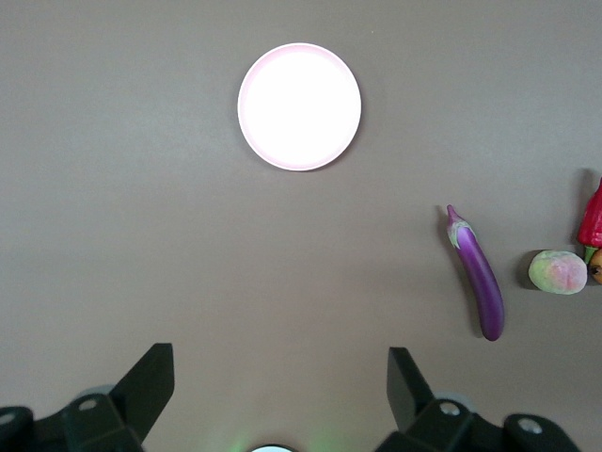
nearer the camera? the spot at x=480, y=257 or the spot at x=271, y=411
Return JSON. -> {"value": "spot at x=480, y=257"}
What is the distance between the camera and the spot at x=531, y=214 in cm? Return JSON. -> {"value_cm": 62}
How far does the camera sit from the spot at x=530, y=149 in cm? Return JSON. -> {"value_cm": 60}
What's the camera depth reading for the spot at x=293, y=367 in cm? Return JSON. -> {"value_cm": 68}
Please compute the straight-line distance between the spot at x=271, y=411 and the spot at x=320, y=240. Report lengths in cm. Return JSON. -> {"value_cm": 35}
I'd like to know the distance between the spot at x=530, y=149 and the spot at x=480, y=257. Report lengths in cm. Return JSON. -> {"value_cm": 20}
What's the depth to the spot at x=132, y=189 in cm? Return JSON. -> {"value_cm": 64}
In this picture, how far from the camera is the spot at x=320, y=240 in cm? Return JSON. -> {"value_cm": 64}
